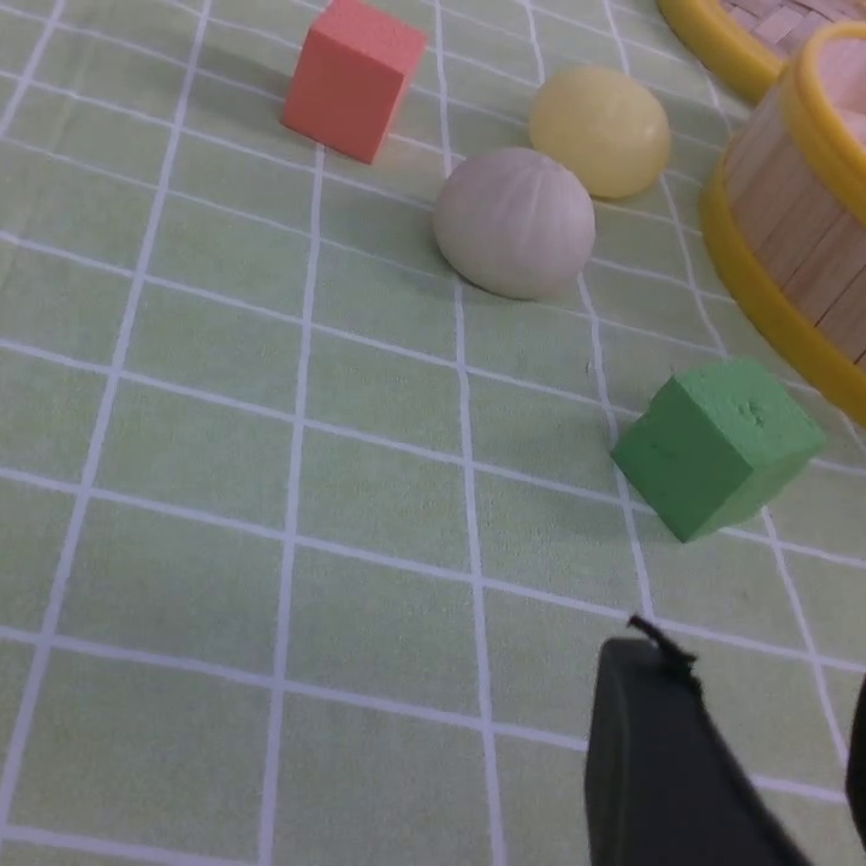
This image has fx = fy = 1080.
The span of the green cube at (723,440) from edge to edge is 4.8 centimeters.
